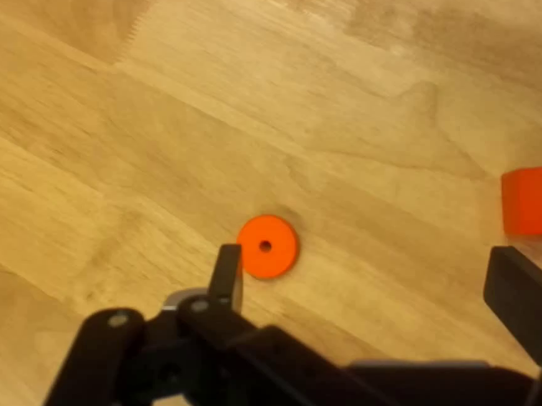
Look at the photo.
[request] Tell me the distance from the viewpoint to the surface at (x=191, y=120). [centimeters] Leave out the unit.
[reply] 29
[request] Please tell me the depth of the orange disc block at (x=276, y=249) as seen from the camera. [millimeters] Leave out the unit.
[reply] 262
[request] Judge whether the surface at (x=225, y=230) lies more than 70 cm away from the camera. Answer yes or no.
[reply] No.
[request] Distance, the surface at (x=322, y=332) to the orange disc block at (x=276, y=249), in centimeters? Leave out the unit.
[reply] 6
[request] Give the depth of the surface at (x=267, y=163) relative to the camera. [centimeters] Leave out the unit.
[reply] 28
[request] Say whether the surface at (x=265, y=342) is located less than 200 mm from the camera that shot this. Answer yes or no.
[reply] Yes.
